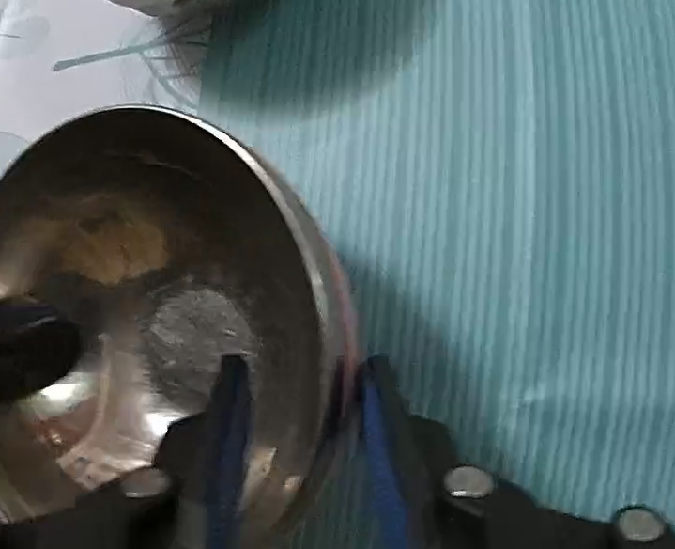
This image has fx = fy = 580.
Prompt: From this vantage point, how far off is pixel x=470, y=455? Answer in metres. Digits only.
Response: 0.162

Prompt: For this image, determine the depth of pixel x=517, y=363. Answer in metres. Digits only.
Response: 0.161

Prompt: What is the Euclidean distance between pixel x=517, y=363 and pixel x=615, y=545? Answer in metres. Digits only.
Response: 0.095

Prompt: How far is pixel x=389, y=218 from me, looking through this camera? Answer in metres. Digits only.
Response: 0.177

